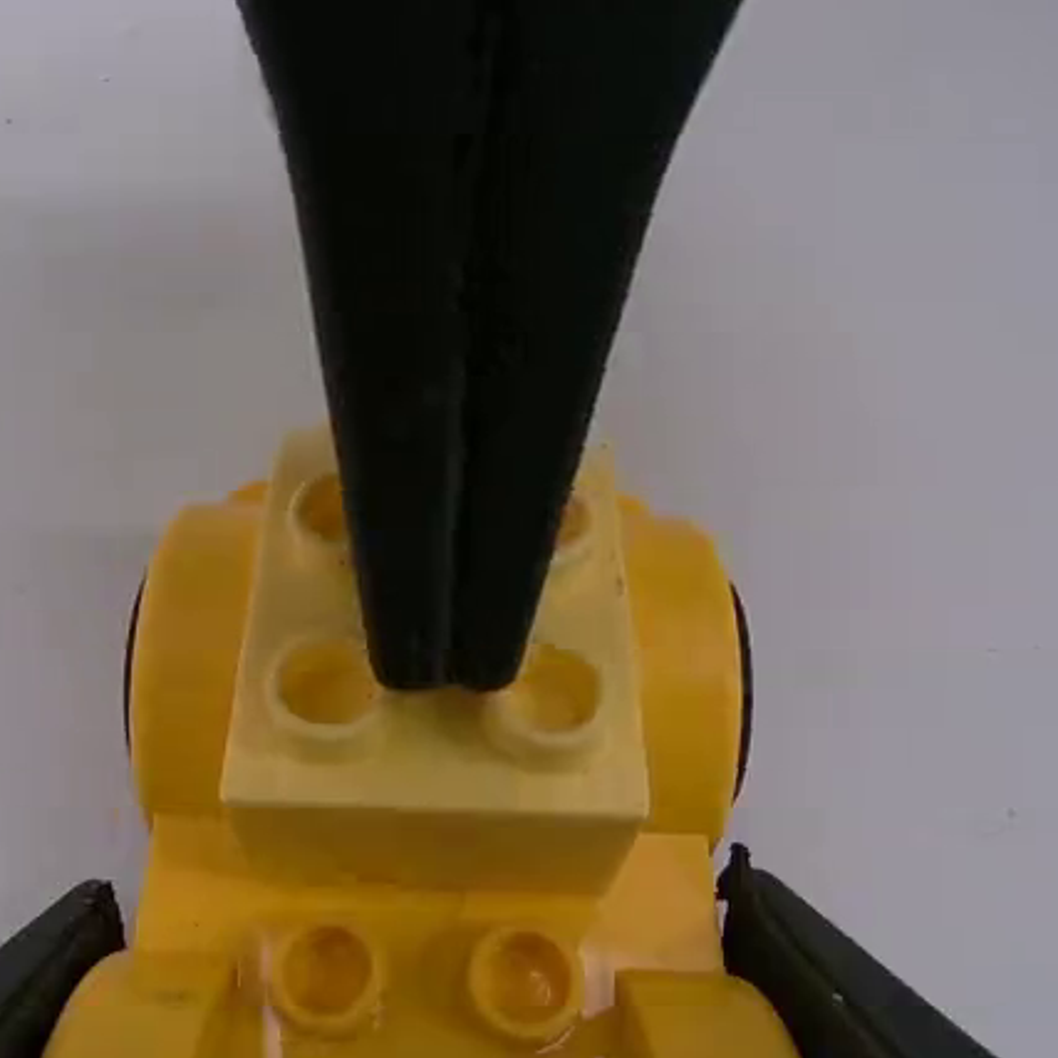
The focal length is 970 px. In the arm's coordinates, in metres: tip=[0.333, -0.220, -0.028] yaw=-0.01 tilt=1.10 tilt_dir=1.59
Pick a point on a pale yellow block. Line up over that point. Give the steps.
Pale yellow block: pixel (437, 774)
Where the gripper would land: (422, 930)
Gap right in the picture: about 0.003 m
Gap up in the picture: about 0.002 m
Picture right, in the arm's axes = (cos(yaw), sin(yaw)) = (cos(-0.01), sin(-0.01)) = (1.000, -0.010)
Picture up, in the arm's axes = (-sin(yaw), cos(yaw)) = (0.010, 1.000)
Move = gap right * picture right + gap up * picture up = 0.003 * (1.000, -0.010) + 0.002 * (0.010, 1.000) = (0.003, 0.002) m
New position = tip + move = (0.333, -0.220) + (0.003, 0.002) = (0.336, -0.218) m
Length of the move = sqrt(0.003^2 + 0.002^2) = 0.004 m
Lined up to begin with (within 0.02 m)? 0.004 < 0.02, so yes
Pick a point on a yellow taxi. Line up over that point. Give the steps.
Yellow taxi: pixel (432, 935)
Where the gripper would land: (422, 930)
Gap right in the picture: about 0.002 m
Gap up in the picture: about -0.005 m
Picture right, in the arm's axes = (cos(yaw), sin(yaw)) = (cos(-0.01), sin(-0.01)) = (1.000, -0.010)
Picture up, in the arm's axes = (-sin(yaw), cos(yaw)) = (0.010, 1.000)
Move = gap right * picture right + gap up * picture up = 0.002 * (1.000, -0.010) + (-0.005) * (0.010, 1.000) = (0.002, -0.005) m
New position = tip + move = (0.333, -0.220) + (0.002, -0.005) = (0.335, -0.225) m
Length of the move = sqrt(0.002^2 + (-0.005)^2) = 0.005 m
Lined up to begin with (within 0.02 m)? 0.005 < 0.02, so yes
